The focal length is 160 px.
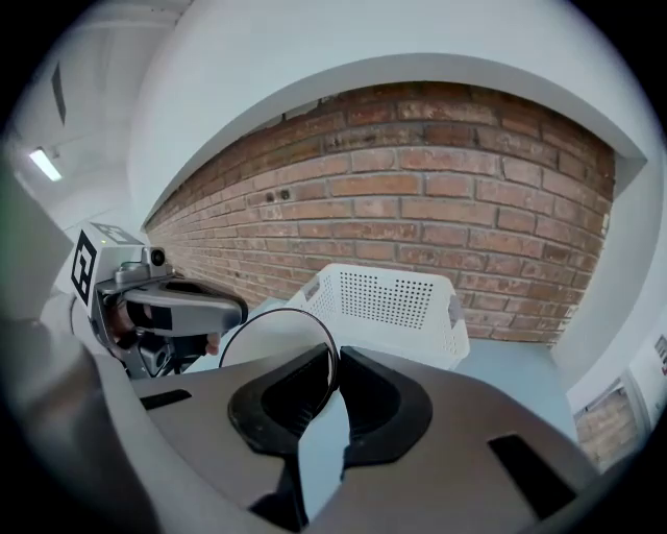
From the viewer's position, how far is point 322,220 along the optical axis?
1.521ft

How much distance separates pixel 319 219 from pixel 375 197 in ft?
0.59

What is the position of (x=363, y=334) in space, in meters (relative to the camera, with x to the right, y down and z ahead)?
(0.106, 0.240, 0.559)

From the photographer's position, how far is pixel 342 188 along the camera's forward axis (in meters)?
0.39

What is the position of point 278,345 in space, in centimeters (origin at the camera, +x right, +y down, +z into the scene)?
(-4.5, 6.1, 11.5)

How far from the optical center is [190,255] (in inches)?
41.61

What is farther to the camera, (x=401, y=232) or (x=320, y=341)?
(x=401, y=232)

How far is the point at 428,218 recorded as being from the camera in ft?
1.11

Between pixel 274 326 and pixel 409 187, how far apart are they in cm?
39.0

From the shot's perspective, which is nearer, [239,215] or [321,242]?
[321,242]

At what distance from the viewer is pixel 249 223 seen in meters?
0.59

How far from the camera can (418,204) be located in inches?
13.24

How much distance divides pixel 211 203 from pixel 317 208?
638 mm

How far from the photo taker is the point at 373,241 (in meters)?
0.42

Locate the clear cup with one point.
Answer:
(273, 338)

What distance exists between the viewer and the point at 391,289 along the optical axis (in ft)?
1.49

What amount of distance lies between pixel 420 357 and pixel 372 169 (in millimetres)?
406

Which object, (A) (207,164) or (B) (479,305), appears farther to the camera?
(A) (207,164)
